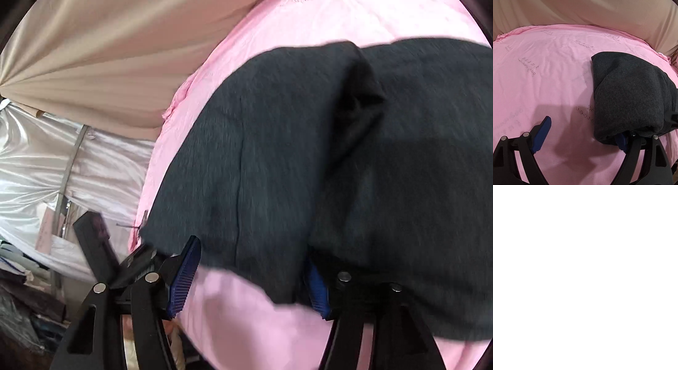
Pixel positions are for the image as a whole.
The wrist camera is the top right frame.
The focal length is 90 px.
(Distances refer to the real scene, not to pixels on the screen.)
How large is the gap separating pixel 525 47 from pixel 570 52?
182mm

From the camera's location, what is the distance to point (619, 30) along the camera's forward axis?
40.0cm

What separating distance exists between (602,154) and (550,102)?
4.58 inches

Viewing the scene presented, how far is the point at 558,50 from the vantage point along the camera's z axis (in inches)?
9.34

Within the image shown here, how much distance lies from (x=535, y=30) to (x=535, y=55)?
0.308m

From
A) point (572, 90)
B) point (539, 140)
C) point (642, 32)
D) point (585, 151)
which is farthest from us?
point (642, 32)

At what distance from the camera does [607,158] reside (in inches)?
3.90

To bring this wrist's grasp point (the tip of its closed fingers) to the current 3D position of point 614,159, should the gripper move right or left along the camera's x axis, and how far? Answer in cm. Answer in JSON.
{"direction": "right", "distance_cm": 5.5}

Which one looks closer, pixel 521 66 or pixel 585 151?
pixel 585 151

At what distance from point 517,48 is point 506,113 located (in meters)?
0.283

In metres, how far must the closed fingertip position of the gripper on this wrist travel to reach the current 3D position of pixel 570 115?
0.014

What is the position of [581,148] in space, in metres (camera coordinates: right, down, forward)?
(-0.004, 0.078, 0.105)

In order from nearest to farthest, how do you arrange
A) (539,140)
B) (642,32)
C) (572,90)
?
(539,140)
(572,90)
(642,32)

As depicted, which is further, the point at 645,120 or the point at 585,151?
the point at 585,151

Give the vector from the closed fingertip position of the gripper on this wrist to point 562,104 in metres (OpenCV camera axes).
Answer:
(-0.029, -0.015, 0.010)

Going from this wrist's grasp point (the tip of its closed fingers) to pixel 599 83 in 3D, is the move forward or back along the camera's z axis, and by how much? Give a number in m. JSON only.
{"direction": "forward", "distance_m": 0.026}

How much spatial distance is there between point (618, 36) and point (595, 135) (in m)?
0.508

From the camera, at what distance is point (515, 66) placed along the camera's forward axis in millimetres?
176

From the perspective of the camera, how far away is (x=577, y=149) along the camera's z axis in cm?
10.3

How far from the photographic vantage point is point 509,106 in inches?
4.55

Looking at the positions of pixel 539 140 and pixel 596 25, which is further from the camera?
pixel 596 25

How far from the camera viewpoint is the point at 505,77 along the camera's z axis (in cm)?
14.9

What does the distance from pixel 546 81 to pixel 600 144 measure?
0.151 metres

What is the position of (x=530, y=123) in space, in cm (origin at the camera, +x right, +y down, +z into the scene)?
(-8.5, 4.9, 11.0)

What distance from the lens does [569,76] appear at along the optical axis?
0.179 metres

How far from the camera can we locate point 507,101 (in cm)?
11.9

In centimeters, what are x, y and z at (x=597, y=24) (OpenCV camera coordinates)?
(7.7, -37.8, 37.6)
